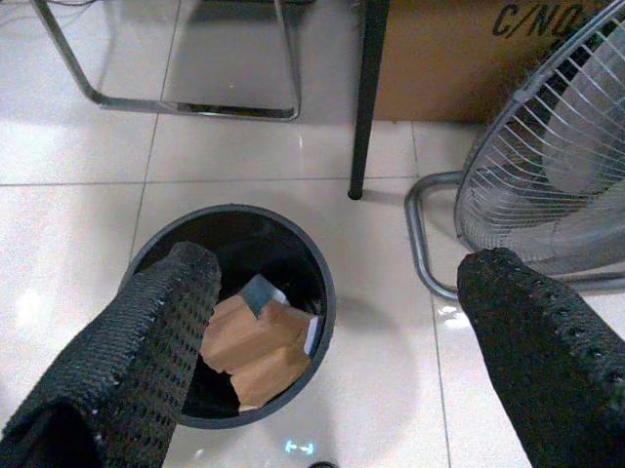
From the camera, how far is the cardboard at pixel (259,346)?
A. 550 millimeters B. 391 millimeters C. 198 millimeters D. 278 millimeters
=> A
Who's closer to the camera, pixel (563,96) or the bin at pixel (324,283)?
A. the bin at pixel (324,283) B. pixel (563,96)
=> B
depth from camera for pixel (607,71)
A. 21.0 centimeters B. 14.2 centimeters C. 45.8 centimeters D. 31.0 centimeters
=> D
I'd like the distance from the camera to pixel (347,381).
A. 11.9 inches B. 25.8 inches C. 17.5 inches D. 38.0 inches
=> B
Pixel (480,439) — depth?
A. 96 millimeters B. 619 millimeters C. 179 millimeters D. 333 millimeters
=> B
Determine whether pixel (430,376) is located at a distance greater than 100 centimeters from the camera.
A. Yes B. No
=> B
